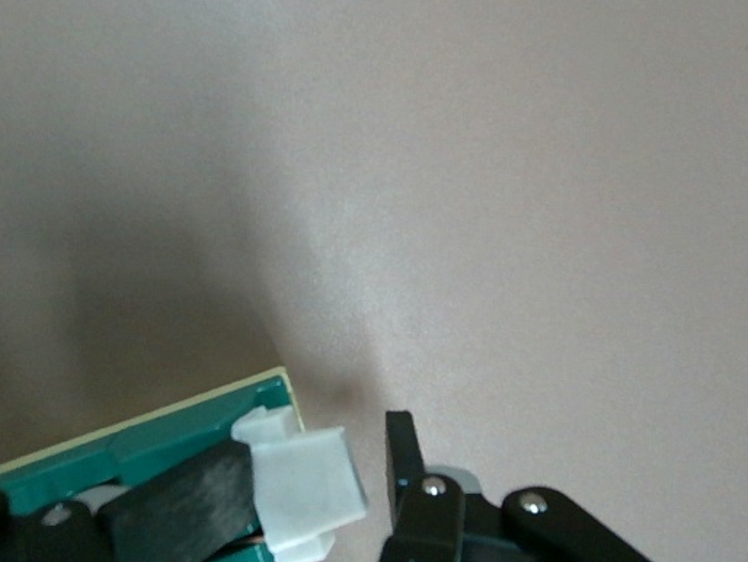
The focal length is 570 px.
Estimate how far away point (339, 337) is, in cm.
19.8
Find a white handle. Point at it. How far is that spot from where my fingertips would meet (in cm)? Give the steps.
Where the fingertips would meet: at (314, 453), depth ~ 16.4 cm
White handle: at (304, 479), depth ~ 14.1 cm
Ahead = object depth - fingertip depth = 14.1 - 16.4 = -2.3 cm
Right of the fingertips ~ -0.1 cm
Down from the fingertips ~ -0.2 cm
Total distance = sqrt(ahead**2 + right**2 + down**2) = sqrt((-2.3)**2 + (-0.1)**2 + (-0.2)**2) = 2.3 cm
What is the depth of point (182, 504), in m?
0.118
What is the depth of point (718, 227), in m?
0.224
